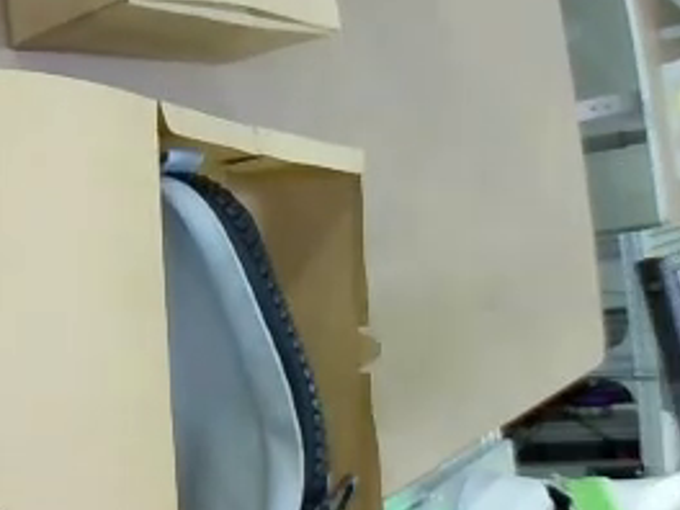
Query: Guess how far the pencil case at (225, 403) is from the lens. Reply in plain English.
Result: It's roughly 0.450 m from the lens.
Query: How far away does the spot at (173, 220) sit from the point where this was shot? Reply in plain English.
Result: About 0.452 m from the camera.
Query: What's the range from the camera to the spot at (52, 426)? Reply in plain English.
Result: It's 0.355 m away.
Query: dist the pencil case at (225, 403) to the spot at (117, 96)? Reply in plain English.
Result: Somewhere around 0.157 m.
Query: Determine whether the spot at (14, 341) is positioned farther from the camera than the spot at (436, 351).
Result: Nope
